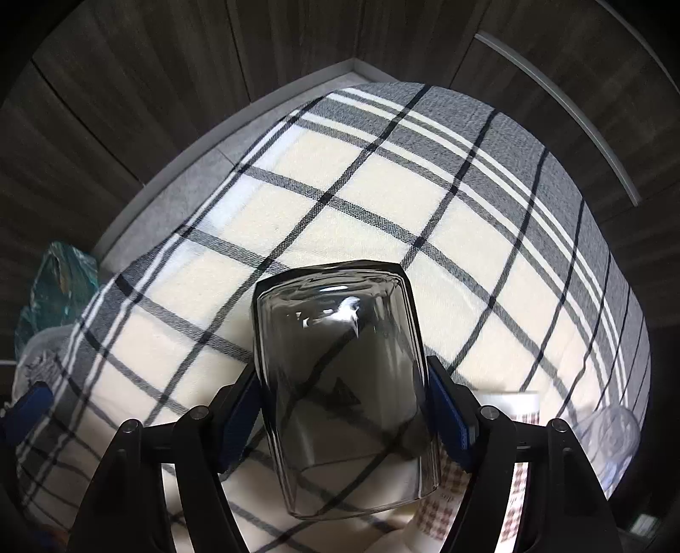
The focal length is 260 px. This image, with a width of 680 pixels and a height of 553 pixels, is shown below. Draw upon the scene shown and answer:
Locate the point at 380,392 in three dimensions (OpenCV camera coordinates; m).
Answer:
(0.013, 0.036, 0.088)

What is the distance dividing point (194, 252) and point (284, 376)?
0.10m

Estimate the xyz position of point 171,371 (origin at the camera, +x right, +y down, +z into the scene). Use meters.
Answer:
(-0.104, 0.047, 0.127)

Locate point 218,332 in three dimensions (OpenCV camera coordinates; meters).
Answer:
(-0.071, 0.022, 0.133)

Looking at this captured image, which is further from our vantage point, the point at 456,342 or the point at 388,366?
the point at 456,342

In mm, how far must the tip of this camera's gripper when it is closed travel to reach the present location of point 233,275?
80

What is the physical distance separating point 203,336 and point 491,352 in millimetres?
174

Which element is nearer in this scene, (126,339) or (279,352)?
(279,352)

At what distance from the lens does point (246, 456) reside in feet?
0.40

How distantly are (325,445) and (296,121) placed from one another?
199mm

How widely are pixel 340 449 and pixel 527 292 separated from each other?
0.522 feet

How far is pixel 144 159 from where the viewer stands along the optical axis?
1.550 ft

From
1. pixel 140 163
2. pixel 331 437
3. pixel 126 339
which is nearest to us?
pixel 331 437

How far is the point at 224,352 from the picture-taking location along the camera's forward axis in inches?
5.19

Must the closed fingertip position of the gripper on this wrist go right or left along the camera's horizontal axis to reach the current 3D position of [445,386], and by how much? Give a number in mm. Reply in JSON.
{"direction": "right", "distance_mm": 36}

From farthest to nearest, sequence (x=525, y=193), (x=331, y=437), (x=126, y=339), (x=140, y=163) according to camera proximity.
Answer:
(x=140, y=163)
(x=525, y=193)
(x=126, y=339)
(x=331, y=437)

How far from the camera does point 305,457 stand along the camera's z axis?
8.2 centimetres

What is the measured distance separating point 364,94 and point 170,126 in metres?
0.61

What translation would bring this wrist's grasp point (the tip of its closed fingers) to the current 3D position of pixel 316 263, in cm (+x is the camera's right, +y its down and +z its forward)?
(-1.7, -5.3, 1.5)

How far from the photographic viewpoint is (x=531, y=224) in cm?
16.2

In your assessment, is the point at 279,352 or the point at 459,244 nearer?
the point at 279,352

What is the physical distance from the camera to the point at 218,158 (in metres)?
0.67

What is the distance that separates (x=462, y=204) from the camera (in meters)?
0.16

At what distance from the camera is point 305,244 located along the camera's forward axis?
145 millimetres

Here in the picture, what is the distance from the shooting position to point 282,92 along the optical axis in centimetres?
65.6

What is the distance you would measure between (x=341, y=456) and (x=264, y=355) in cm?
4.7

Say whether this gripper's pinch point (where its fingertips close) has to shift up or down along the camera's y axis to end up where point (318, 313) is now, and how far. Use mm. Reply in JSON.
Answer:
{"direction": "up", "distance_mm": 29}
